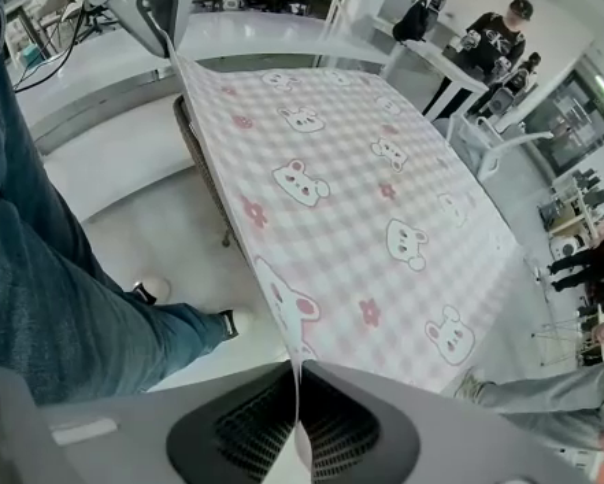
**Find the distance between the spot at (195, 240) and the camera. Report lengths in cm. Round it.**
88

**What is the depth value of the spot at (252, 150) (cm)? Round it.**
26

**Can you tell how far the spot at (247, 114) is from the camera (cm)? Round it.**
29

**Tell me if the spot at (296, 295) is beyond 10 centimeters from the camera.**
yes

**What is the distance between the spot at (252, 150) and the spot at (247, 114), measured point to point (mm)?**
81

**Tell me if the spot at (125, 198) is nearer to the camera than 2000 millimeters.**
yes

